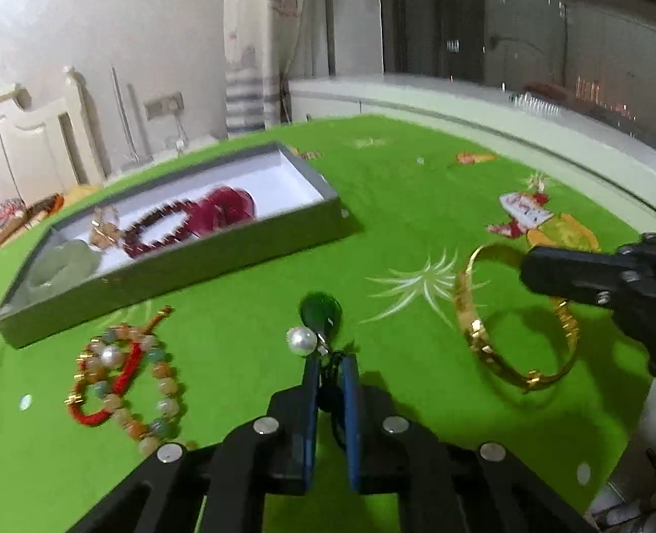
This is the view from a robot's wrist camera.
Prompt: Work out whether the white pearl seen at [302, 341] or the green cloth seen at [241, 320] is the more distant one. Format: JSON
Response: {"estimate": "green cloth"}

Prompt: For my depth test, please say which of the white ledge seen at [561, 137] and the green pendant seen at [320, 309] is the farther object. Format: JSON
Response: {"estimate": "white ledge"}

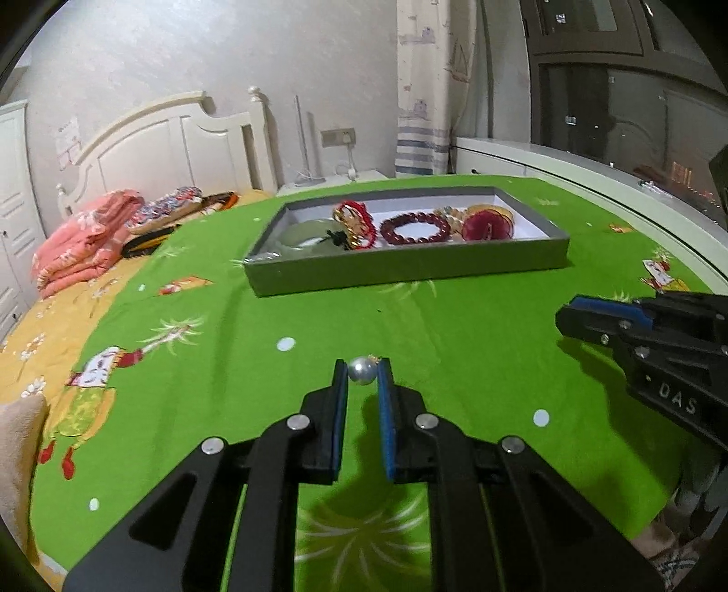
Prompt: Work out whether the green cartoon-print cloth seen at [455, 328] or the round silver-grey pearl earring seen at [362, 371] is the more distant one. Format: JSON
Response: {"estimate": "green cartoon-print cloth"}

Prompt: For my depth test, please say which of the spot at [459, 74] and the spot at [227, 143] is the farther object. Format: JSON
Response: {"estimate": "spot at [227, 143]"}

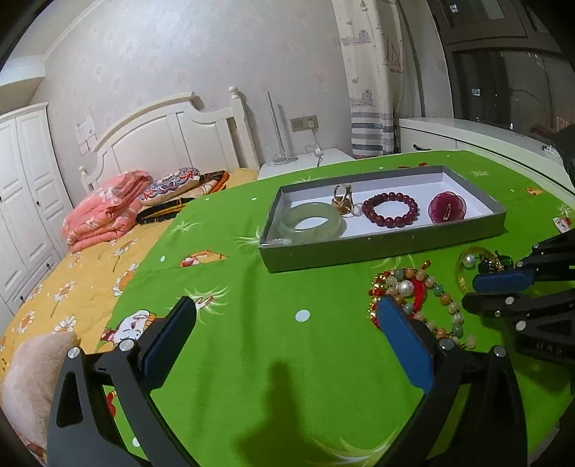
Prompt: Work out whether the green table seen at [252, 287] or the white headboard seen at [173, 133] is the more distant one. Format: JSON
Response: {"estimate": "white headboard"}

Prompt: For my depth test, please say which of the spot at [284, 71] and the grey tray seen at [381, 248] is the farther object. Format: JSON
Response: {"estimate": "spot at [284, 71]"}

